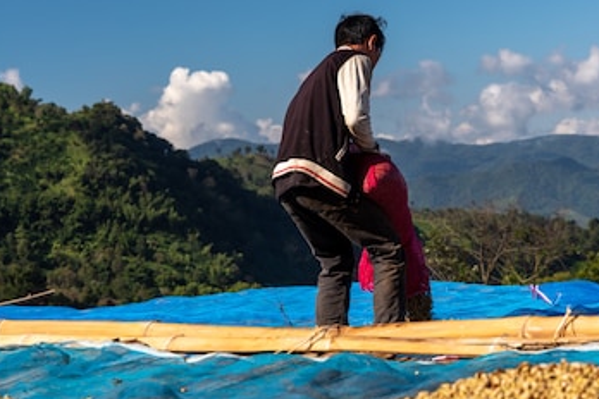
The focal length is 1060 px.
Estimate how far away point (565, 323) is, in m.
3.938
